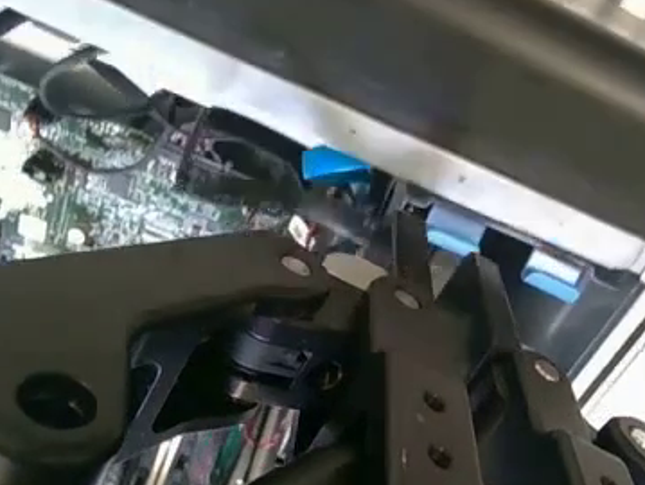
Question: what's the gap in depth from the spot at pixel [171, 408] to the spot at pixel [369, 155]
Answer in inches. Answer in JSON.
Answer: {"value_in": 2.7}

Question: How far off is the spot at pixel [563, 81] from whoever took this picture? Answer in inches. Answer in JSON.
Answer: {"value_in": 6.2}

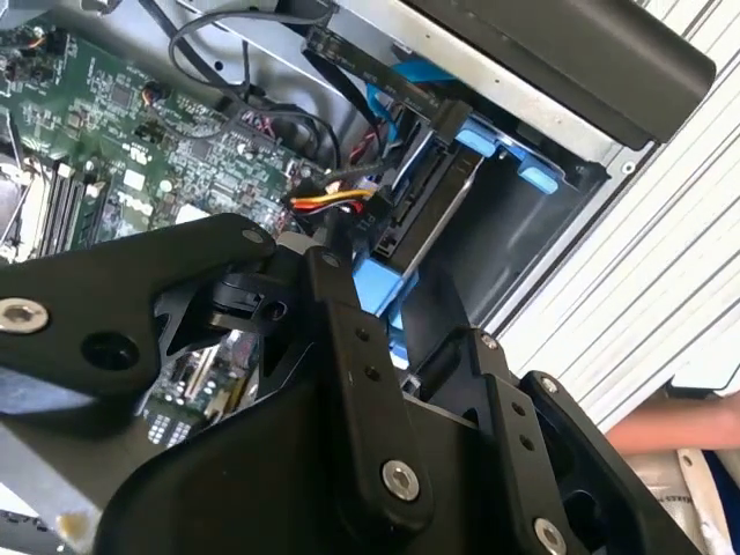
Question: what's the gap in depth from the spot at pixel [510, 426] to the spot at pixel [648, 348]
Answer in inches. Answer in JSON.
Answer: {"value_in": 13.4}

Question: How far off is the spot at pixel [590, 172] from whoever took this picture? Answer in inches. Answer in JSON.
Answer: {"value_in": 7.2}

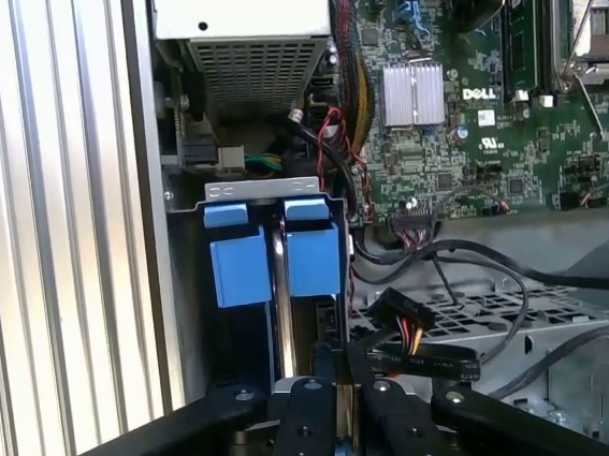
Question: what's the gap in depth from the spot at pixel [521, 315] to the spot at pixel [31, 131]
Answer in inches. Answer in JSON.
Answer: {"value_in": 2.1}

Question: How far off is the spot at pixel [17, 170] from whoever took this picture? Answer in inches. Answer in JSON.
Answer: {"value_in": 11.7}

